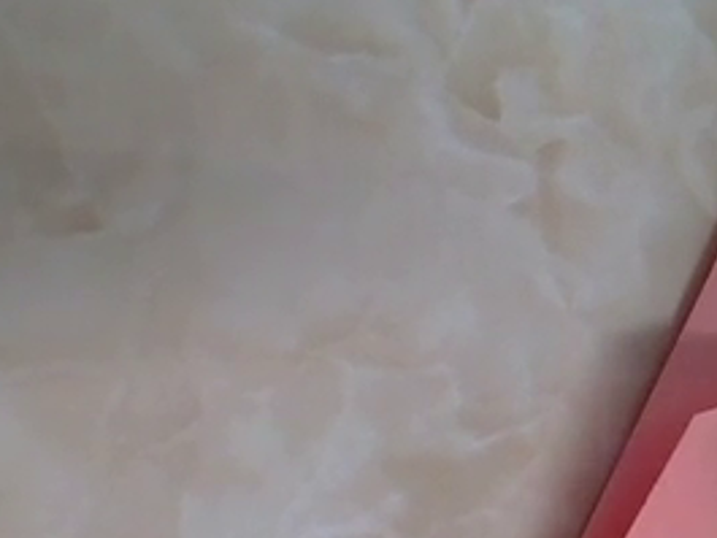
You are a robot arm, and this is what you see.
Q1. What's the distance to the spot at pixel (420, 515) from the camera position?
A1. 19.9 cm

Q2. the depth at the spot at pixel (520, 306)?
A2. 21.6 cm

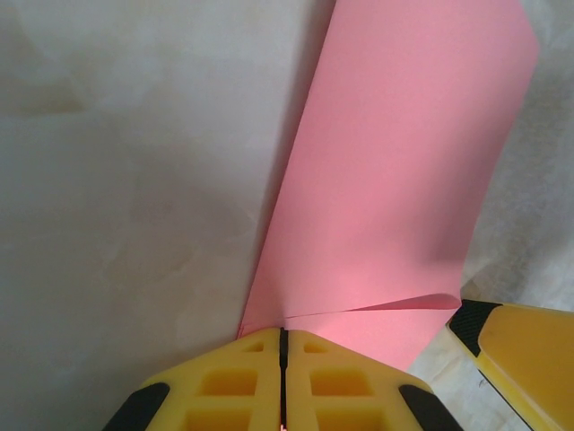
Q3. What's the distance to the spot at pixel (541, 64) from the camera position?
A3. 13.7 cm

Q4. the depth at the spot at pixel (88, 290)?
A4. 6.5 cm

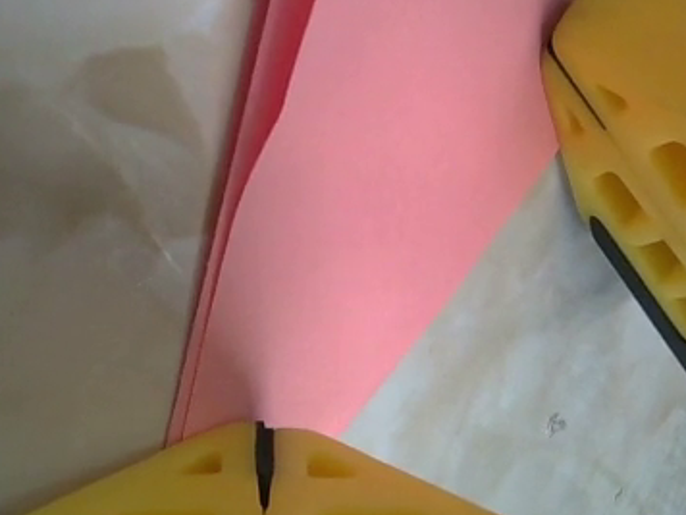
Q5. What's the distance to the spot at pixel (507, 508) from the camera position?
A5. 17.6 cm

Q6. the depth at the spot at pixel (189, 274)?
A6. 8.0 cm

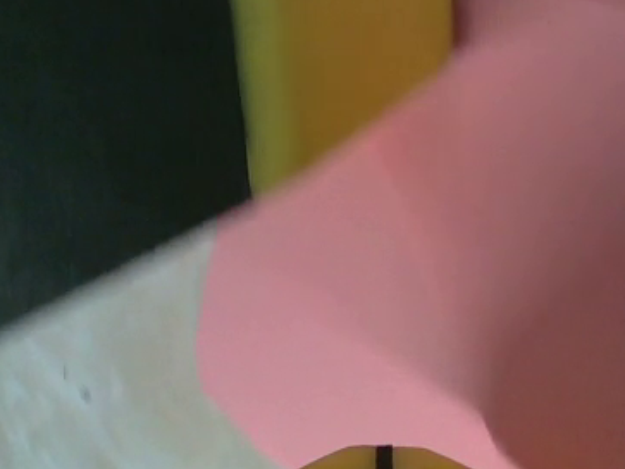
Q7. What's the distance to the spot at pixel (166, 109) from the camera position?
A7. 6.6 cm

Q8. the depth at the spot at pixel (405, 278)?
A8. 10.9 cm

